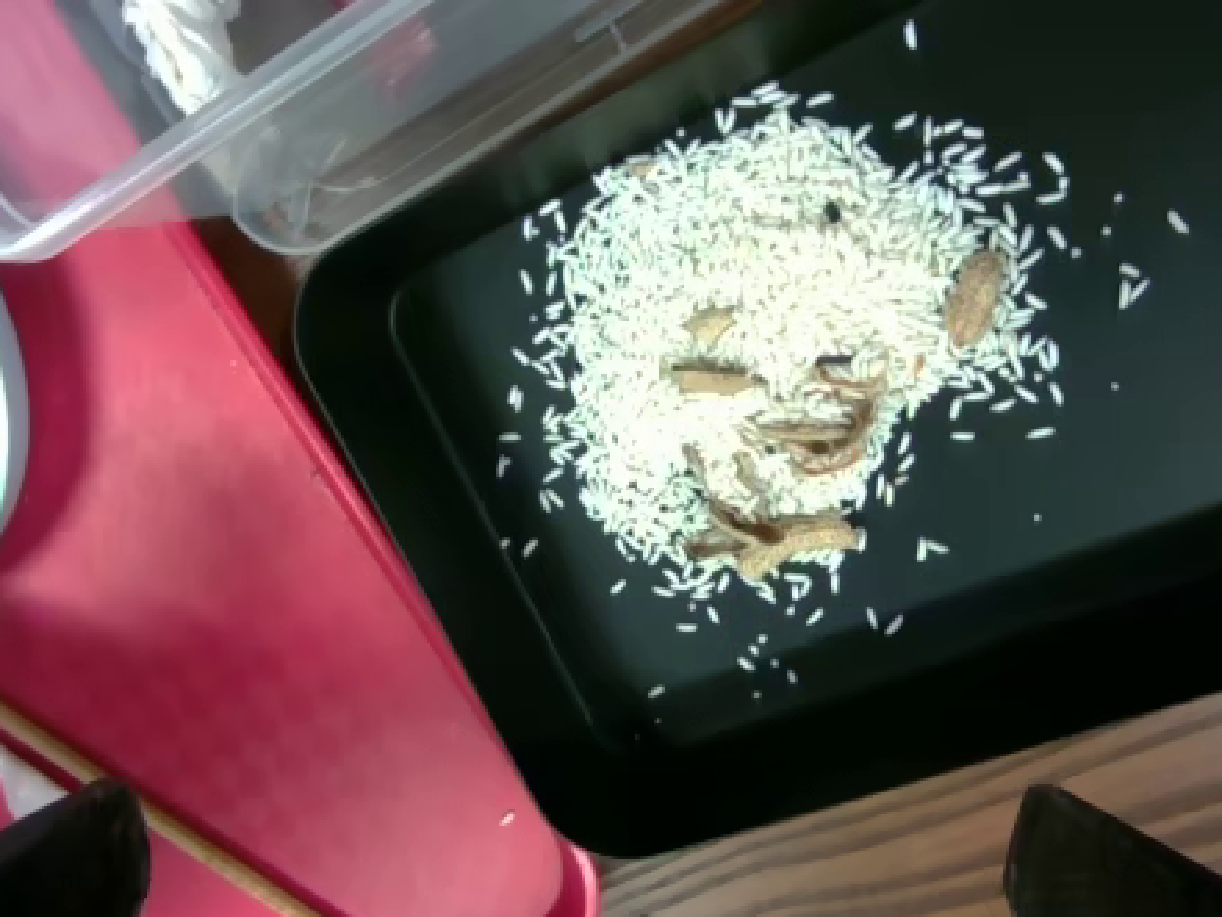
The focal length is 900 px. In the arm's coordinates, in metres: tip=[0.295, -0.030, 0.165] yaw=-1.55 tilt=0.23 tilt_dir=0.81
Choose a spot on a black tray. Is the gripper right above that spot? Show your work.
Black tray: pixel (1104, 610)
Going straight down, the gripper lands at: (678, 466)
Offset right in the image ≈ 0.118 m
Offset up in the image ≈ -0.035 m
Image right, in the arm's axes = (cos(yaw), sin(yaw)) = (cos(-1.55), sin(-1.55)) = (0.021, -1.000)
Image up, in the arm's axes = (-sin(yaw), cos(yaw)) = (1.000, 0.021)
Move = offset right × image right + offset up × image up = 0.118 × (0.021, -1.000) + (-0.035) × (1.000, 0.021) = (-0.033, -0.119) m
New position = tip + move = (0.295, -0.030) + (-0.033, -0.119) = (0.262, -0.149) m
Length of the move = √((-0.033)² + (-0.119)²) = 0.123 m
Lined up (within 0.02 m)? 0.123 ≥ 0.02, so no
